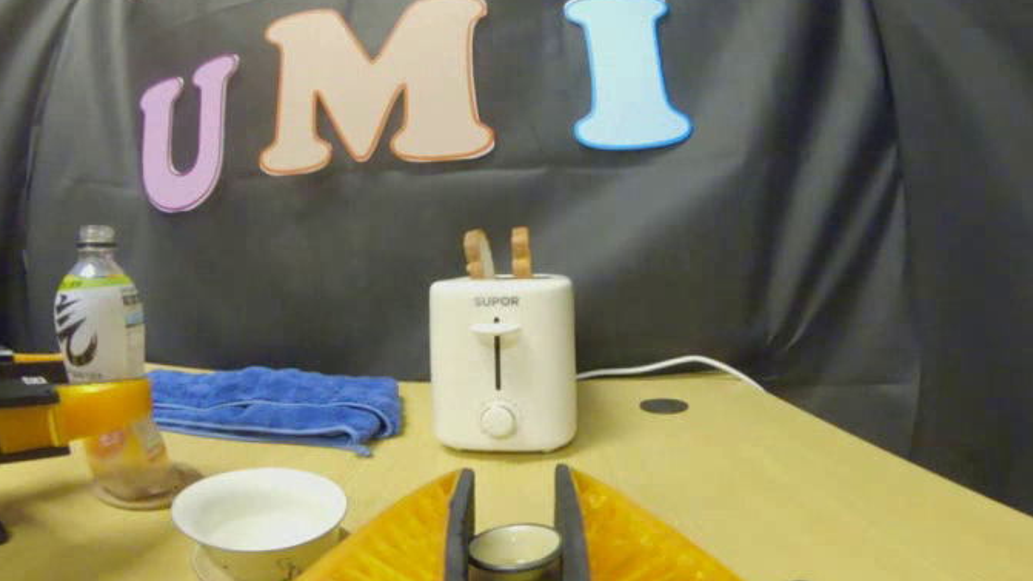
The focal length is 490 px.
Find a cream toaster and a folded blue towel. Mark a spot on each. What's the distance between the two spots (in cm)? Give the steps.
Cream toaster: pixel (502, 355), depth ≈ 42.5 cm
Folded blue towel: pixel (274, 404), depth ≈ 46.9 cm
Difference across the image ≈ 26.3 cm
Depth difference = 46.9 - 42.5 = 4.4 cm
Total distance = sqrt(difference across the image^2 + depth difference^2) = sqrt(26.3^2 + 4.4^2) = 26.7 cm
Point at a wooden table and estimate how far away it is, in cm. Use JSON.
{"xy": [842, 509], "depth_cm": 25.6}
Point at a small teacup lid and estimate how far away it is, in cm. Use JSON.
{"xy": [514, 549], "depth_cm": 11.0}
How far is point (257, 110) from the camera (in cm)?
74.4
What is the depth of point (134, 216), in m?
0.78
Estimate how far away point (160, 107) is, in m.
0.77
